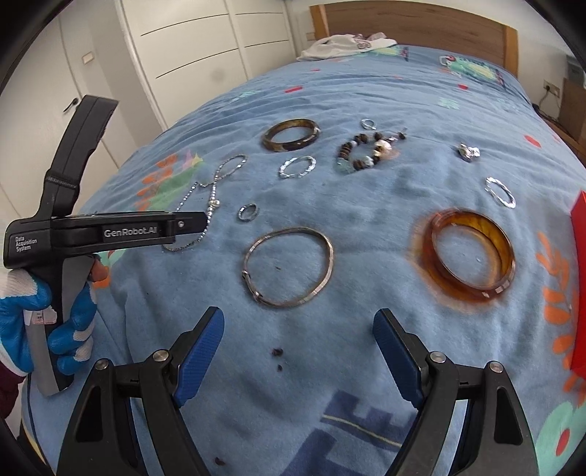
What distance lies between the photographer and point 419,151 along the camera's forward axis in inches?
7.84

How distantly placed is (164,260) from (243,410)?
0.500 ft

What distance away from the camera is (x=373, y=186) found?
7.15 inches

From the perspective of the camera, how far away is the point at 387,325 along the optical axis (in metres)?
0.09

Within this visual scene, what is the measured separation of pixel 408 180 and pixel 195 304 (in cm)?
20.2

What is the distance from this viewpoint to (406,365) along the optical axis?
7.1cm

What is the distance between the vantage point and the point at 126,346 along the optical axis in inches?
5.64

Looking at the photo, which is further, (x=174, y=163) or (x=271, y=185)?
(x=174, y=163)

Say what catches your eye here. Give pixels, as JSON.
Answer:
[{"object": "amber bangle", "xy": [473, 256]}, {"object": "thin silver bangle", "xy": [289, 266]}]

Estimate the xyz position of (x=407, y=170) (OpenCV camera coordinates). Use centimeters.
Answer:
(10.1, -7.4, 18.4)

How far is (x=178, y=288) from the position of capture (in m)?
0.17

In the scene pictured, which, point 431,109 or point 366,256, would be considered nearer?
point 366,256

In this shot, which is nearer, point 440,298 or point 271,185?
point 440,298

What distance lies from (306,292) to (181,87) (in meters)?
1.32

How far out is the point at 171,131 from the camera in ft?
1.73

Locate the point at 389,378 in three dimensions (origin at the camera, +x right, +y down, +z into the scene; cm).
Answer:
(4.8, 6.7, 9.8)

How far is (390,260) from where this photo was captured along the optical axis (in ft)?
0.46

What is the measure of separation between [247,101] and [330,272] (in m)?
0.51
